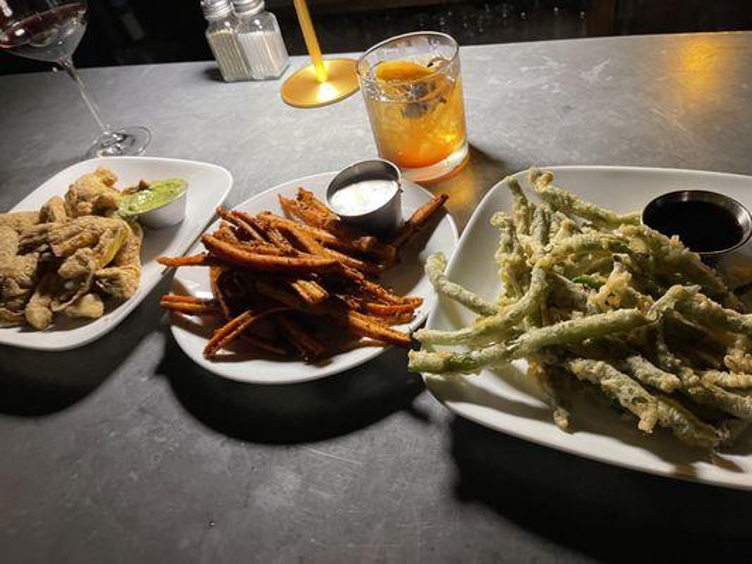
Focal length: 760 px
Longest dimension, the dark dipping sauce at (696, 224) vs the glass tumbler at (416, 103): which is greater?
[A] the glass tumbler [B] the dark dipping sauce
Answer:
A
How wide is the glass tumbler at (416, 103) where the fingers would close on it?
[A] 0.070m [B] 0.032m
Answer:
A
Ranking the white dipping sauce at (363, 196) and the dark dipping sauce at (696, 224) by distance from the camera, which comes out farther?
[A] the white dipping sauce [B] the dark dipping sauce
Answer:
A
